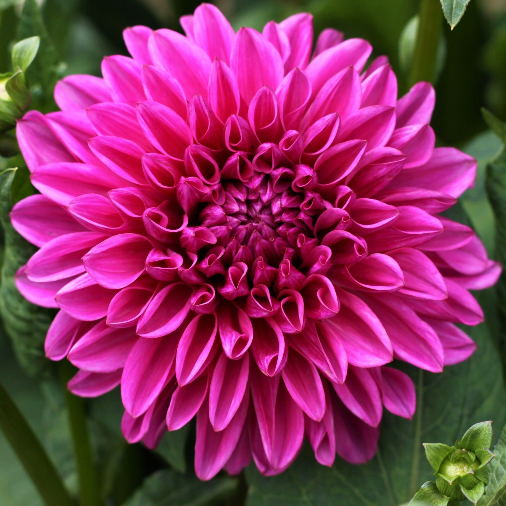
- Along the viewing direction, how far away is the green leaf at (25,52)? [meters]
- I'd say 0.243 m.
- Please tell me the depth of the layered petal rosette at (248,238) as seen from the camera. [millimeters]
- I'd say 237 mm.
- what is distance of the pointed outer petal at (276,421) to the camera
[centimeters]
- The depth is 23.3 cm.
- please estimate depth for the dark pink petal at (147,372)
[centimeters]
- Maybe 22.7 cm.
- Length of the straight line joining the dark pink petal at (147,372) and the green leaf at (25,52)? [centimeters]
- I get 9.1 cm.
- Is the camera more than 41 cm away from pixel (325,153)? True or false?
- False.
